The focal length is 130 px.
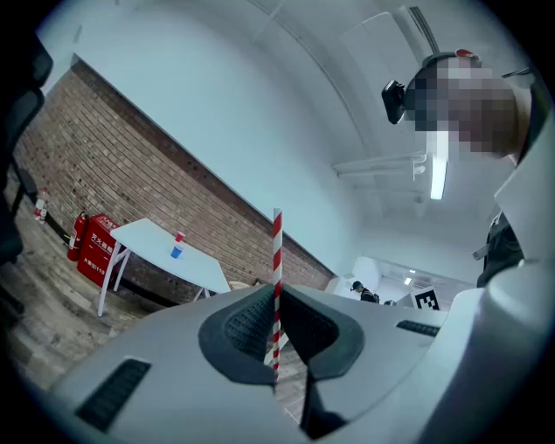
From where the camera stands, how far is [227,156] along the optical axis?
1.16 meters

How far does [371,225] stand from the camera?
311.9cm

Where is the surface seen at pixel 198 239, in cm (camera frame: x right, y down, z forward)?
(-82.1, 18.0, 125.5)

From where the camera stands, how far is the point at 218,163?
3.693ft

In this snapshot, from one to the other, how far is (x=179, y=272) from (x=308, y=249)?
1748mm

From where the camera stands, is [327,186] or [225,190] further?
[327,186]

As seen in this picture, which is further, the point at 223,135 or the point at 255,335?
the point at 223,135

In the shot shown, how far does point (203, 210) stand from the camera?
4.080ft

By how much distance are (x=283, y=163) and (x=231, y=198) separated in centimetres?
76.1

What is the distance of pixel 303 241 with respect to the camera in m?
1.94

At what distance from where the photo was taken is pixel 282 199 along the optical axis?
5.294 ft

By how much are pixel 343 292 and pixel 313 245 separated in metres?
2.36

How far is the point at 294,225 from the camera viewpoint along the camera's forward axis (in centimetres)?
179.2

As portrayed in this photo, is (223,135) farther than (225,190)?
No

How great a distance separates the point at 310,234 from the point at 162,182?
6.525 feet

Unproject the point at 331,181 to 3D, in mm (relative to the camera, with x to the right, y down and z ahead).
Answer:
(947, -711, 2153)

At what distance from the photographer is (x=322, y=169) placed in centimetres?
196.3

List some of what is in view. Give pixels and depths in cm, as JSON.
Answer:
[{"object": "straw", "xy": [278, 252], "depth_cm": 10.5}]
